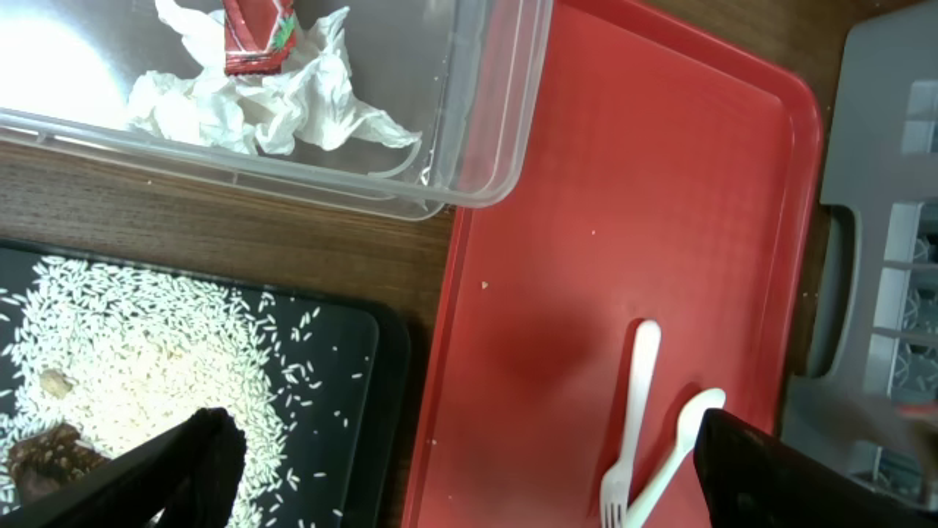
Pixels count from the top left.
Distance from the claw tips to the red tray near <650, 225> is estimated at 29 cm.
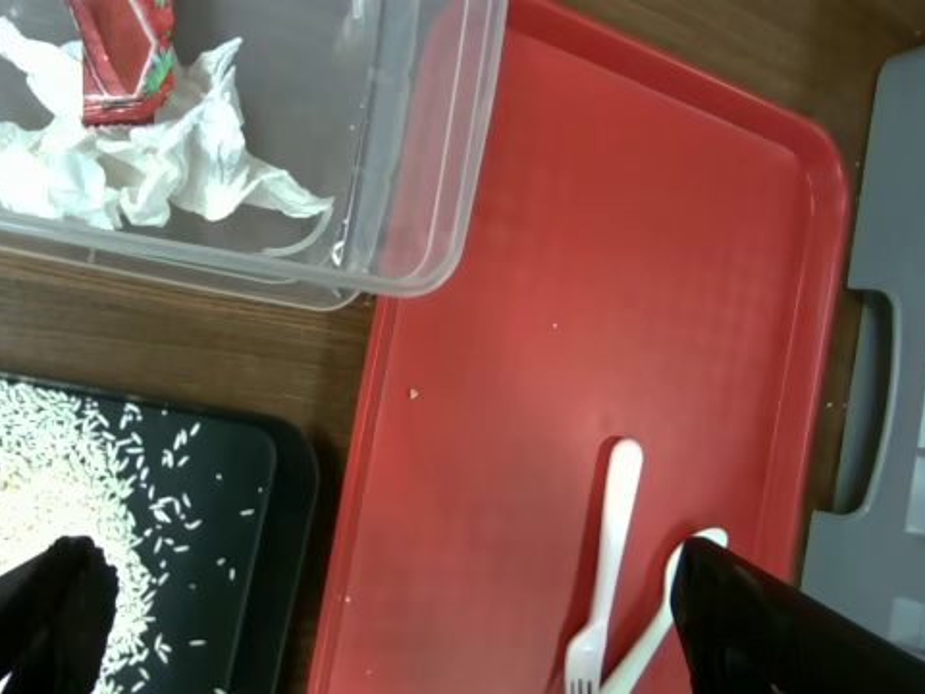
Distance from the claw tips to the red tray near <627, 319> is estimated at 29 cm.
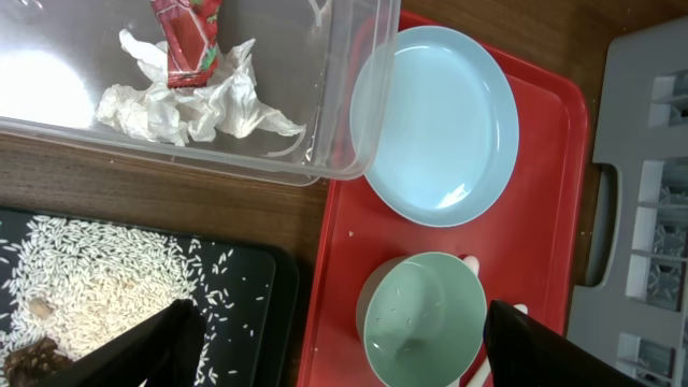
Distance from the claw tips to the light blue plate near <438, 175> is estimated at 27 cm.
